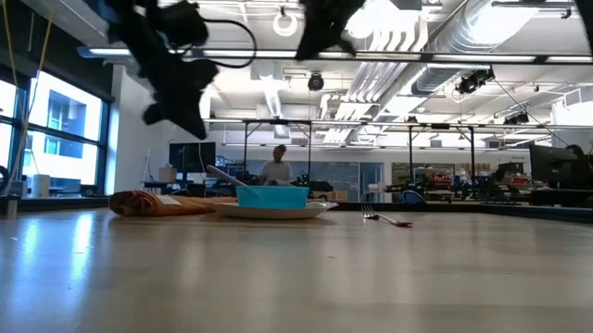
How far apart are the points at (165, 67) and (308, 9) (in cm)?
27.8
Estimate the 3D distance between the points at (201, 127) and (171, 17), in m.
0.18
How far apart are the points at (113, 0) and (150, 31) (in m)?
0.06
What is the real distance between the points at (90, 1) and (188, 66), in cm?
19.0
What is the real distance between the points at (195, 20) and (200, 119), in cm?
16.8
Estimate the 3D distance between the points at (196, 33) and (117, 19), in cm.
12.2
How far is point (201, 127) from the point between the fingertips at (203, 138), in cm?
2.0
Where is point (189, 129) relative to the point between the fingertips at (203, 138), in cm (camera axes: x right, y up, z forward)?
-2.1, 1.5, -1.0
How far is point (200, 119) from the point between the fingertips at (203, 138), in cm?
3.2
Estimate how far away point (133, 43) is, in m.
0.47
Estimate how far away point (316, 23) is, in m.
0.49
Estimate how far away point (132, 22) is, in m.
0.47
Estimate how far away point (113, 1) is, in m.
0.45
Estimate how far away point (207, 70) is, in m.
0.46
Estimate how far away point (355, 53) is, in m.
0.58
